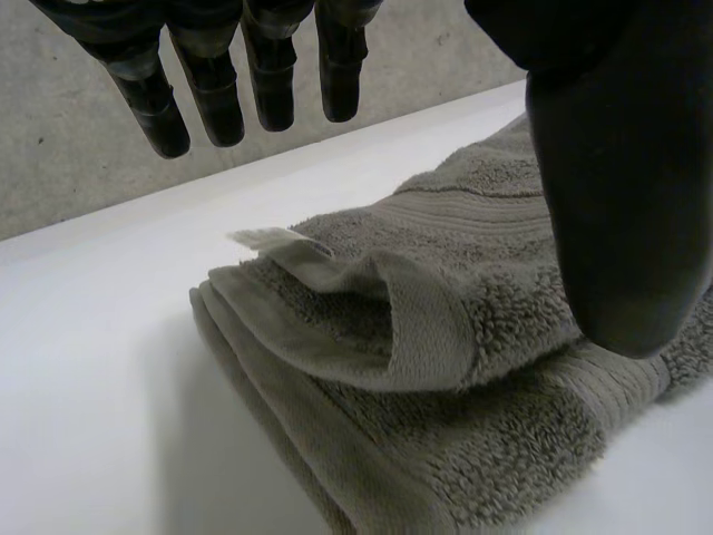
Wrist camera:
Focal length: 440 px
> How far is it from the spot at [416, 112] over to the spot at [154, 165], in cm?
44.2cm
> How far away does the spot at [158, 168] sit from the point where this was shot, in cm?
60.3cm
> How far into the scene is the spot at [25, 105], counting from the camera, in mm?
512mm
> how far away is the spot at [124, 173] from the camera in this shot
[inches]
23.0in
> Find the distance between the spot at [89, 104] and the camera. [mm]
541mm
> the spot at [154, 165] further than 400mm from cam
yes
